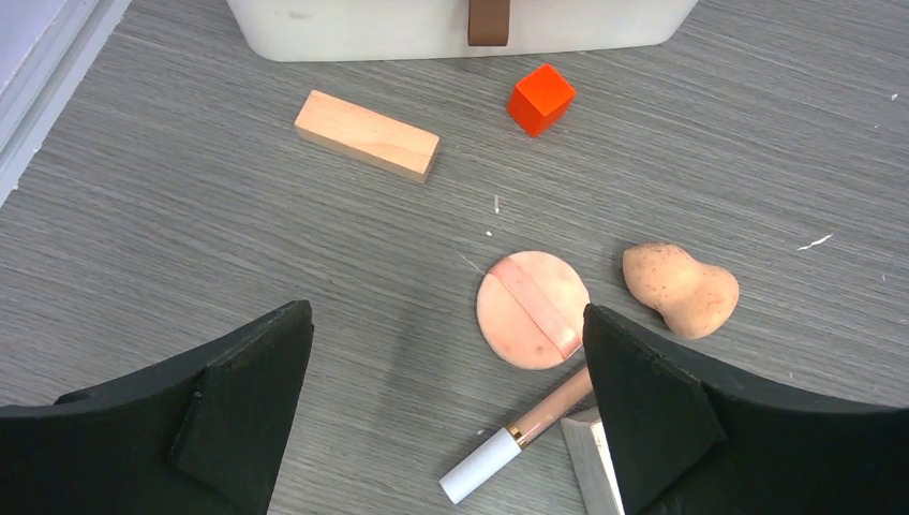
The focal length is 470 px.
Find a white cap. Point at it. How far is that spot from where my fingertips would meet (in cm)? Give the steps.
Where the fingertips would meet: pixel (446, 316), depth ≈ 14.9 cm
White cap: pixel (500, 450), depth ≈ 21.3 cm
Forward = object depth - fingertip depth = 21.3 - 14.9 = 6.4 cm
Right of the fingertips ≈ 2.4 cm
Down from the fingertips ≈ 7.0 cm
Distance = √(forward² + right² + down²) = √(6.4² + 2.4² + 7.0²) = 9.8 cm
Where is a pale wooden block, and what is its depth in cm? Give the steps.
Position in the image: (336, 123)
Edges: (301, 111), (432, 160)
Size in pixels = √((432 - 301)² + (160 - 111)²) = 140 px
Real size ≈ 7.6 cm
Depth = focal length × real size / size in pixels = 470 × 7.6 / 140 = 25.5 cm
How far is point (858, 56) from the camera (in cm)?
30.2
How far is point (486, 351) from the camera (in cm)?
23.6
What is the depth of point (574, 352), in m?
0.23
